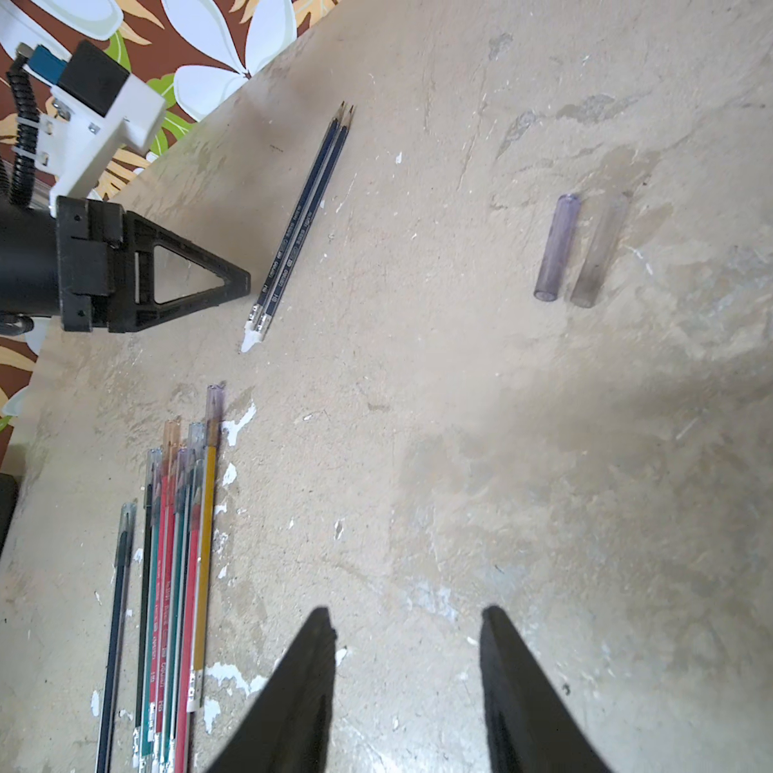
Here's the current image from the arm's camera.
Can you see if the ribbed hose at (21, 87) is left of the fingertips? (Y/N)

Y

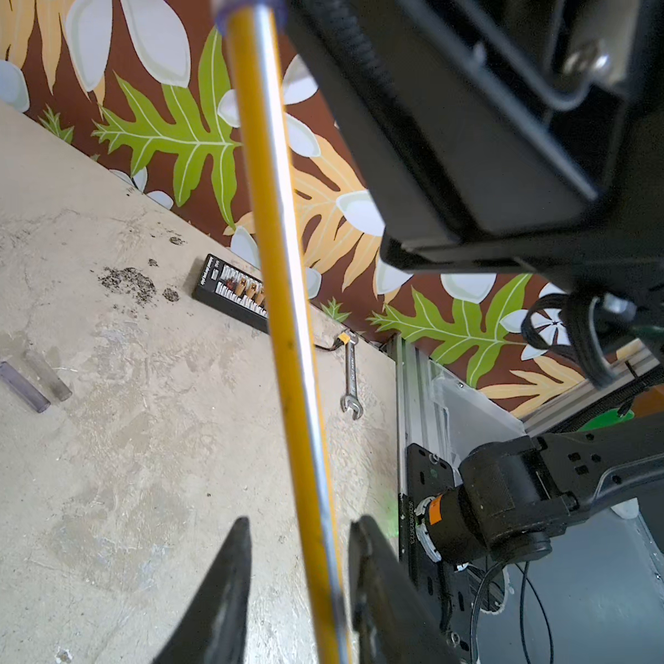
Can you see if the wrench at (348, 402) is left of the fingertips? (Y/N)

N

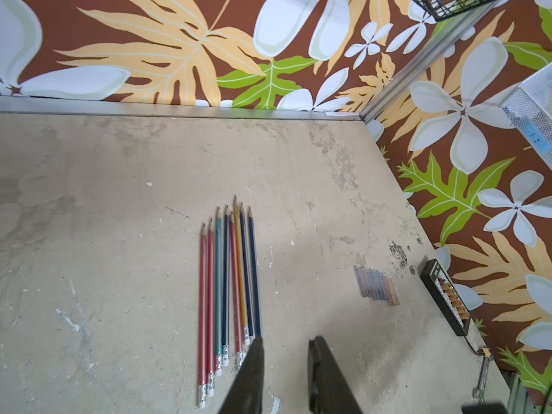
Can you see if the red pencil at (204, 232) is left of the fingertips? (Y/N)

Y

